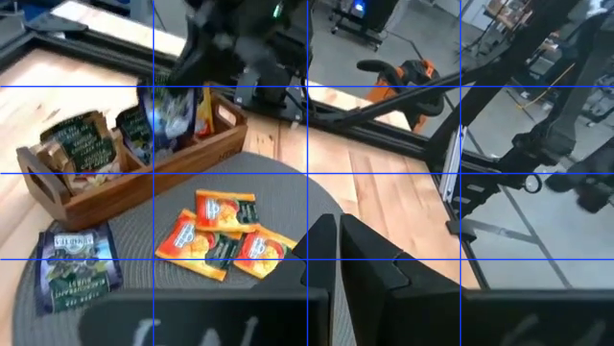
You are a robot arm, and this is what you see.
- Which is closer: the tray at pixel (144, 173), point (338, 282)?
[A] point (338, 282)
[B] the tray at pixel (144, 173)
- [B] the tray at pixel (144, 173)
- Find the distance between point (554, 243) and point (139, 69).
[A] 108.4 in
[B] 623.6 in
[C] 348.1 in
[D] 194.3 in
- [A] 108.4 in
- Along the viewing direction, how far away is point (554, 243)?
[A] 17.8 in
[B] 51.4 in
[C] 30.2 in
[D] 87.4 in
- [D] 87.4 in
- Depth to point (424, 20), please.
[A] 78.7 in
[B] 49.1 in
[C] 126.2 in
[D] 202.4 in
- [D] 202.4 in
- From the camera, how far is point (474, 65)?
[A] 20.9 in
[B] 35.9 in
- [A] 20.9 in
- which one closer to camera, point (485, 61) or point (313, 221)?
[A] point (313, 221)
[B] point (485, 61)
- [A] point (313, 221)
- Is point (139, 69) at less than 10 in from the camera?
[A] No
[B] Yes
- [A] No
